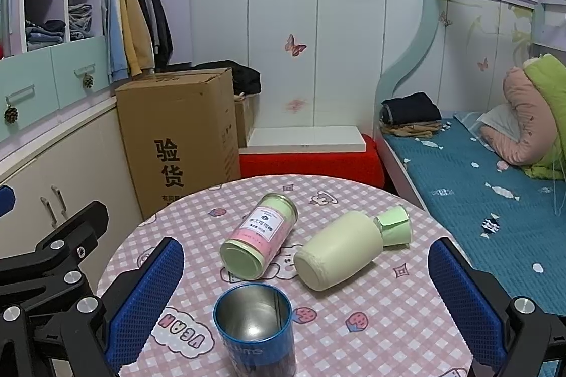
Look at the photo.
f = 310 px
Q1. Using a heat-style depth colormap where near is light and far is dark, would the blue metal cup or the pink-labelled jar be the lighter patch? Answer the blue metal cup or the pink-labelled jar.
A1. The blue metal cup.

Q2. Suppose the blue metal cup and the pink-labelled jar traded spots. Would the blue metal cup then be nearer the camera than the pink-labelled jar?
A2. No.

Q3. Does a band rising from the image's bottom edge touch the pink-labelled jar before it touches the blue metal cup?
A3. No.

